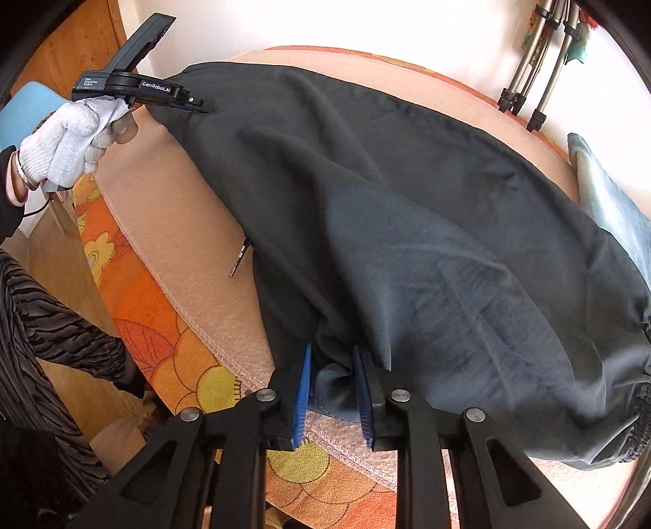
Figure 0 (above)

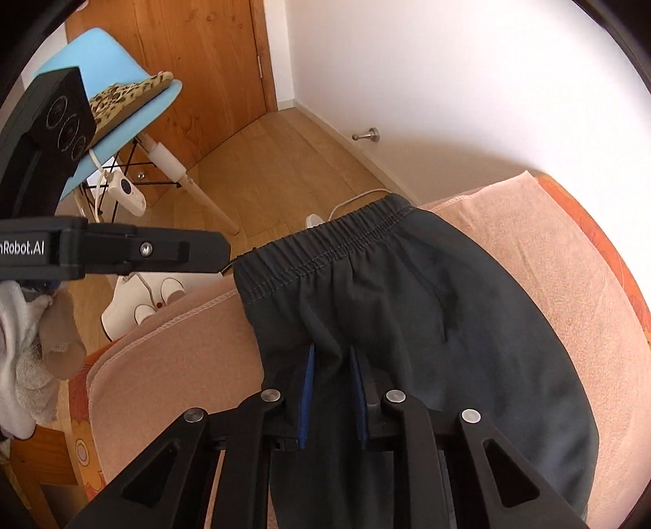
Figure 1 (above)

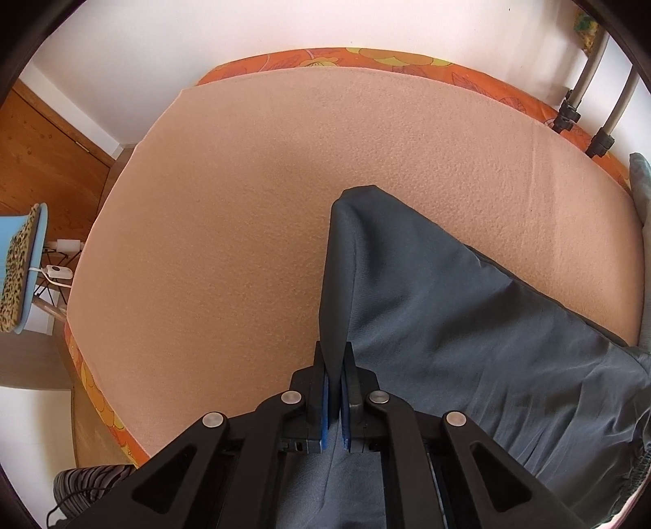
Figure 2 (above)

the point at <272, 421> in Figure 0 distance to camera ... 0.067 metres
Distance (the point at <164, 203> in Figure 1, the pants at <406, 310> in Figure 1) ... 0.962 metres
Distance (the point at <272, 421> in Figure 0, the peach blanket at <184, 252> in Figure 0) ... 0.134 metres
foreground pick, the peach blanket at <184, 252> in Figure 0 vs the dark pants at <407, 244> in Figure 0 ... the dark pants
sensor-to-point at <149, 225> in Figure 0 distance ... 0.164 metres
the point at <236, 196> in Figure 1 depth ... 0.718 metres
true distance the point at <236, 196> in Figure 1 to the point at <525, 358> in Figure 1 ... 0.797 metres
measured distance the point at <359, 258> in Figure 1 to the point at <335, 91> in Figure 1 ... 0.885 metres
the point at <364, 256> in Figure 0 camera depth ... 0.119 metres
